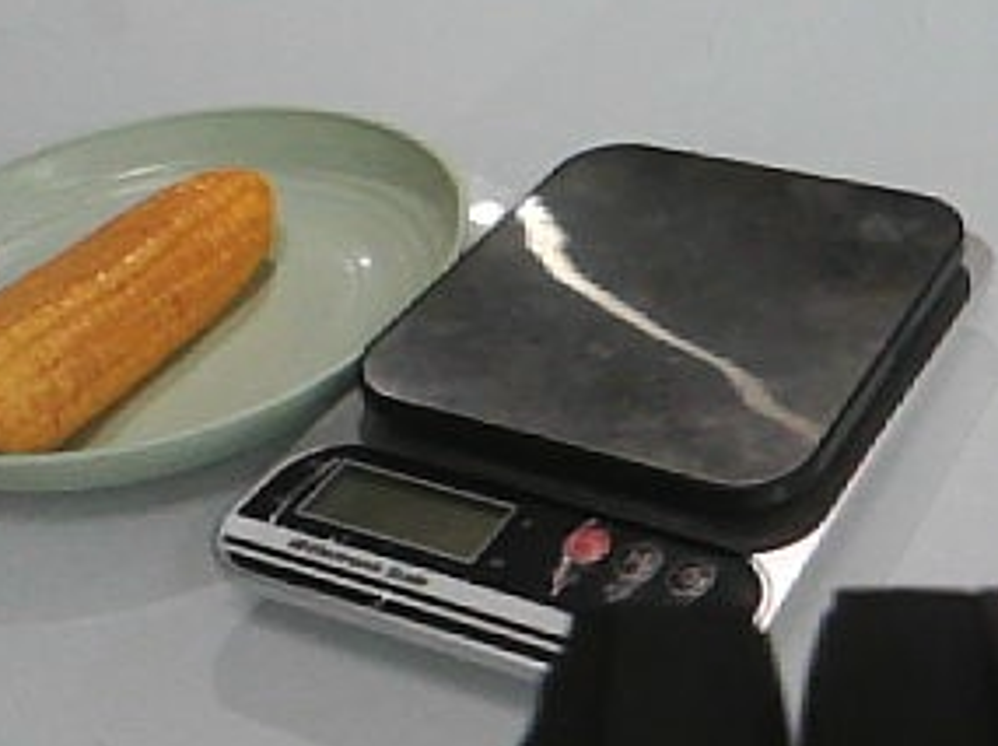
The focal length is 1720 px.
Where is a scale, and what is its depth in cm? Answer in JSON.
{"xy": [628, 411], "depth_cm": 44.1}
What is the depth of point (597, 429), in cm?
43.5
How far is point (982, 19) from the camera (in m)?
0.70
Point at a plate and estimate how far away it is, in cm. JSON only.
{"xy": [369, 201], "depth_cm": 59.2}
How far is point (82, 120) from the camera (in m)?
0.69
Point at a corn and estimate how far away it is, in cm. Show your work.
Pixel: (68, 341)
Edge pixels: (54, 256), (146, 379)
Span in pixels = sqrt((146 - 54)^2 + (379 - 256)^2) = 154 px
Actual span: about 4.5 cm
Depth = focal length * actual span / span in pixels = 1720 * 4.5 / 154 = 50.3 cm
